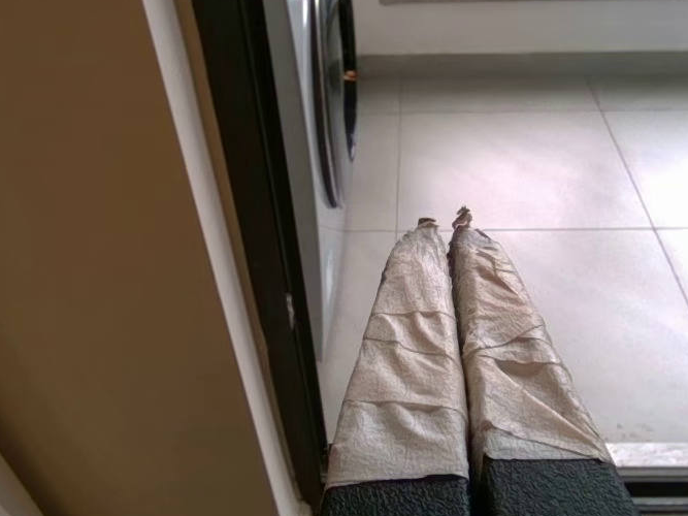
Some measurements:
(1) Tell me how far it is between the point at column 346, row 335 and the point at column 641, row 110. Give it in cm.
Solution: ~110.6 centimetres
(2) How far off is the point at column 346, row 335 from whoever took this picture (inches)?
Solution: ~51.6 inches
